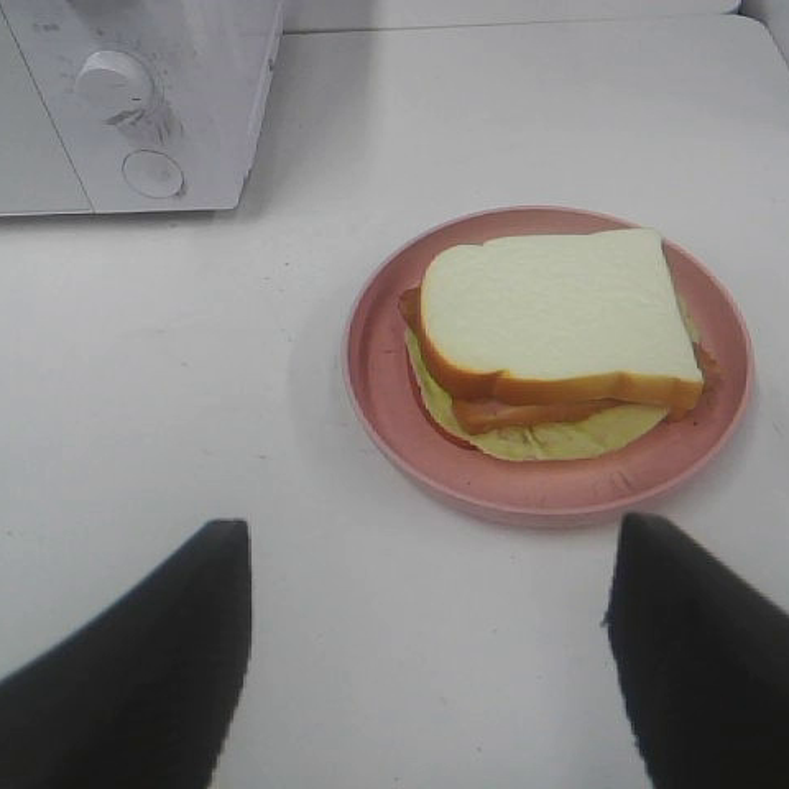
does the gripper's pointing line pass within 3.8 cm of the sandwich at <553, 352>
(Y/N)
N
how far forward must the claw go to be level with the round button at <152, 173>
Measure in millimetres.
Close to 411 mm.
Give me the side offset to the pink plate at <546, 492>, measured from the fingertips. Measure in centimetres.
6.1 cm right, roughly.
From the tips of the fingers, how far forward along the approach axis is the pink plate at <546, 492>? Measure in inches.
About 9.7 in.
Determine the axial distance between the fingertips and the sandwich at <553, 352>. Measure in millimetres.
About 267 mm, forward only.
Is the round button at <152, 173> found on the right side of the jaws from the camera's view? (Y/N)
N
